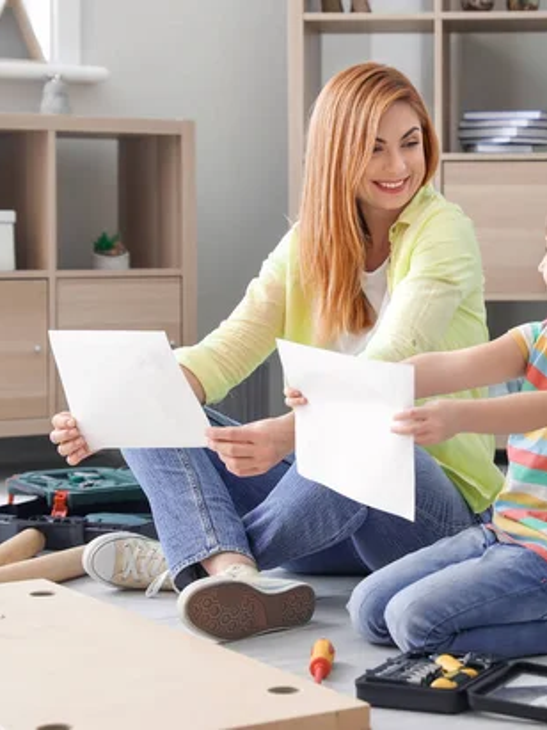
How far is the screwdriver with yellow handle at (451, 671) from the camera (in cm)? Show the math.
Edge pixels: (430, 685), (479, 673)
True span across the view ≈ 6.2 cm
Span in pixels = √((479 - 430)² + (685 - 673)²) = 50 px
Focal length ≈ 1550 px
Distance from the camera = focal length × true span / span in pixels = 1550 × 6.2 / 50 = 192.2 cm
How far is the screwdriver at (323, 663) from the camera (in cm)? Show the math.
Edge pixels: (325, 638), (318, 683)
True span across the view ≈ 5.9 cm
Span in pixels = √((325 - 318)² + (683 - 638)²) = 46 px
Distance from the camera = focal length × true span / span in pixels = 1550 × 5.9 / 46 = 198.8 cm
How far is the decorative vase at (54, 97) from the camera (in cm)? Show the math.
Edge pixels: (54, 75), (54, 114)
True span across the view ≈ 10.1 cm
Span in pixels = 114 - 75 = 39 px
Distance from the camera = focal length × true span / span in pixels = 1550 × 10.1 / 39 = 401.4 cm
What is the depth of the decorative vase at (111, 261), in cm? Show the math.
Edge pixels: (92, 261), (130, 260)
True span across the view ≈ 9.7 cm
Span in pixels = √((130 - 92)² + (261 - 260)²) = 38 px
Distance from the camera = focal length × true span / span in pixels = 1550 × 9.7 / 38 = 395.7 cm
